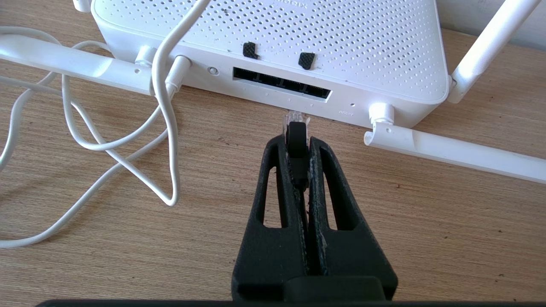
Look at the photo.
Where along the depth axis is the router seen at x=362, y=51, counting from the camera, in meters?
0.155 m.
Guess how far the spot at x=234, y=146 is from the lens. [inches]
6.3 in.
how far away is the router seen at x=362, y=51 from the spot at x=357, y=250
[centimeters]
11.9 cm.
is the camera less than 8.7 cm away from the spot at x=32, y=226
No.
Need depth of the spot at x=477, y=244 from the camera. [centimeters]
15.4 cm.
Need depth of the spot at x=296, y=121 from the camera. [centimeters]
12.7 cm.
